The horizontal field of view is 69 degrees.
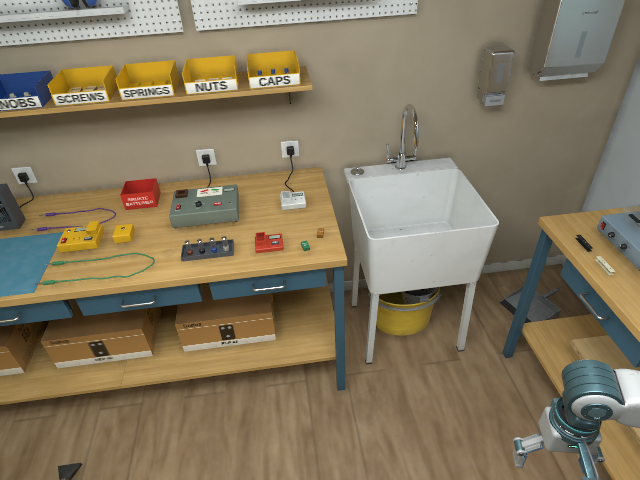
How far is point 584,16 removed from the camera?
190.3 centimetres

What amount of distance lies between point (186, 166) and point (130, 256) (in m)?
0.59

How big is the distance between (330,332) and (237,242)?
0.75 meters

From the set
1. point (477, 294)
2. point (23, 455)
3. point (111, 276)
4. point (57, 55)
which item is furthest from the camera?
point (477, 294)

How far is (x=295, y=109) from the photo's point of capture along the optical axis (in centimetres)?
211.8

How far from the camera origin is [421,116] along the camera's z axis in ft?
7.29

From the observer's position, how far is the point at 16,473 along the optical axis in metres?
2.05

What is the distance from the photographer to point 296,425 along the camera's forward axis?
2177mm

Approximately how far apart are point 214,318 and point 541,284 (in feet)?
6.47

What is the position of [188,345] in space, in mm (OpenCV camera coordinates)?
(-637, 511, 2241)

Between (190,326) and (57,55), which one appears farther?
(190,326)

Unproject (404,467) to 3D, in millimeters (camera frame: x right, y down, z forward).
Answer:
(366, 985, 2003)

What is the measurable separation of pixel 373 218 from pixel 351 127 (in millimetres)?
481

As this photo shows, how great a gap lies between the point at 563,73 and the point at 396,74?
0.75m

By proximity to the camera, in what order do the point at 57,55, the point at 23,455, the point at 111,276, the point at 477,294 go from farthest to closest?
the point at 477,294 > the point at 23,455 > the point at 57,55 > the point at 111,276

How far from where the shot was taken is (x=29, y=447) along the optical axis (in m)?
2.15

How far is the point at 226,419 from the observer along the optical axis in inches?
87.22

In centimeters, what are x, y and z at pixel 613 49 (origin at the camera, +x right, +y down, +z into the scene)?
(136.0, -88.3, 214.4)

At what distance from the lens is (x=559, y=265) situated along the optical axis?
2963mm

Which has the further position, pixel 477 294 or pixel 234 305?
pixel 477 294

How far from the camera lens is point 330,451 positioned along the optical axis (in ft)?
6.80

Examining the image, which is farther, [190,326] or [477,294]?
[477,294]

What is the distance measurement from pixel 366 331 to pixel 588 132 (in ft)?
5.16
